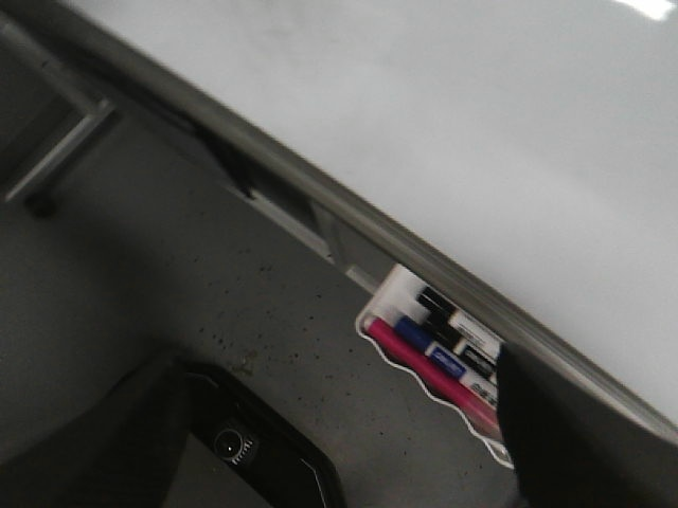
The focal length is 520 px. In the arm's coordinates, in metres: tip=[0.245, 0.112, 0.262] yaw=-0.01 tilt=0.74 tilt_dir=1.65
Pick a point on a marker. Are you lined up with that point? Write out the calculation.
Marker: pixel (406, 327)
Spot straight below the gripper: (385, 439)
Offset right in the picture: about 0.028 m
Offset up in the picture: about 0.075 m
Picture right, in the arm's axes = (cos(yaw), sin(yaw)) = (cos(-0.01), sin(-0.01)) = (1.000, -0.010)
Picture up, in the arm's axes = (-sin(yaw), cos(yaw)) = (0.010, 1.000)
Move = offset right * picture right + offset up * picture up = 0.028 * (1.000, -0.010) + 0.075 * (0.010, 1.000) = (0.029, 0.075) m
New position = tip + move = (0.245, 0.112) + (0.029, 0.075) = (0.274, 0.187) m
Distance to move = sqrt(0.029^2 + 0.075^2) = 0.080 m
Lined up (within 0.02 m)? 0.080 >= 0.02, so no
